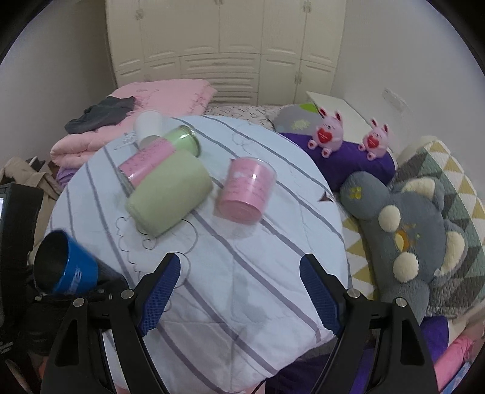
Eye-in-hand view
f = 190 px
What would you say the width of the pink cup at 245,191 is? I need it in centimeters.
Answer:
5.9 centimeters
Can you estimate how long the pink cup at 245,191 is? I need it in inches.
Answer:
3.4 inches
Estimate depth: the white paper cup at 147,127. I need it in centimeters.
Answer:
31.0 centimeters
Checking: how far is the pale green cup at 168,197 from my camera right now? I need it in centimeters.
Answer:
20.7 centimeters
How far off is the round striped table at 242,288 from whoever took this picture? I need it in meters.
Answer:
0.197 meters
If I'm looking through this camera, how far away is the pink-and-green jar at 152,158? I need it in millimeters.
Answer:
247 millimeters
